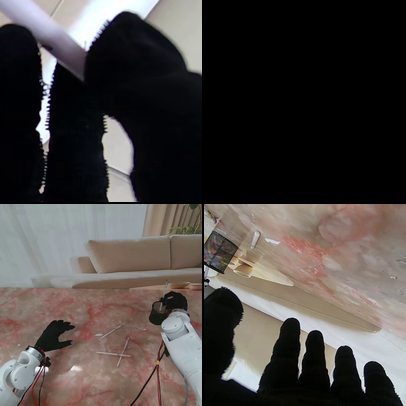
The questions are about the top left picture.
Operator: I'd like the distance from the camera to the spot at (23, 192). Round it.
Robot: 4 in
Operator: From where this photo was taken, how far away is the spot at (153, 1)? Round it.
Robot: 12 in
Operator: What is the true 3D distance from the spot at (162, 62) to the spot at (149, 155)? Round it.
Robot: 1 in
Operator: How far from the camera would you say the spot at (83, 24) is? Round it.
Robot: 12 in
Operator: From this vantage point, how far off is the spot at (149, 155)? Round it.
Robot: 3 in
